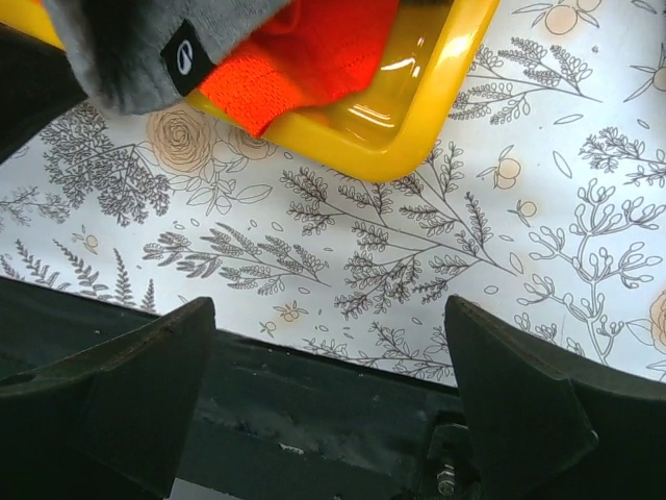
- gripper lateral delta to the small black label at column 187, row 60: left 0.045 m
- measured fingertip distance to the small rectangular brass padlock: not visible
